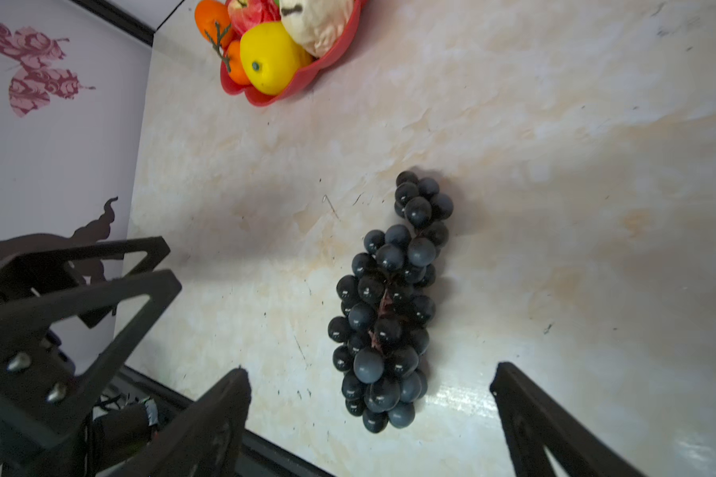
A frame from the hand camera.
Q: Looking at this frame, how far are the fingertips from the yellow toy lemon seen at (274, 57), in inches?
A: roughly 10.5 inches
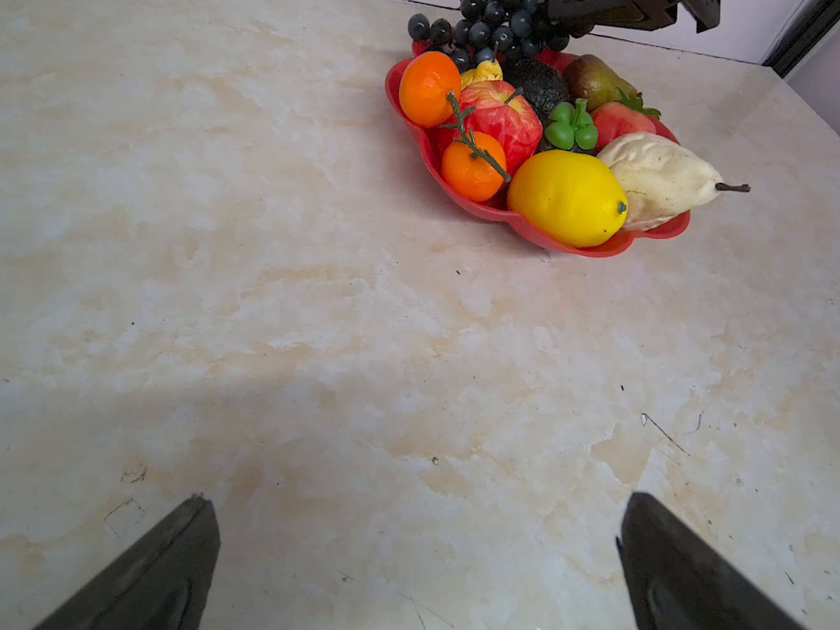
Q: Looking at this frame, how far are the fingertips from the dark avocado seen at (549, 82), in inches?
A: roughly 14.2 inches
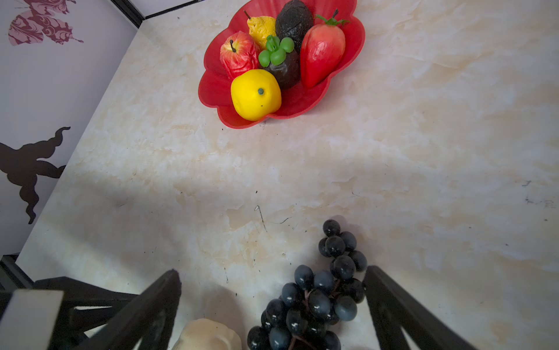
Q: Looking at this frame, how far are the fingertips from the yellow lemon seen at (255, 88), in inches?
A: roughly 7.8 inches
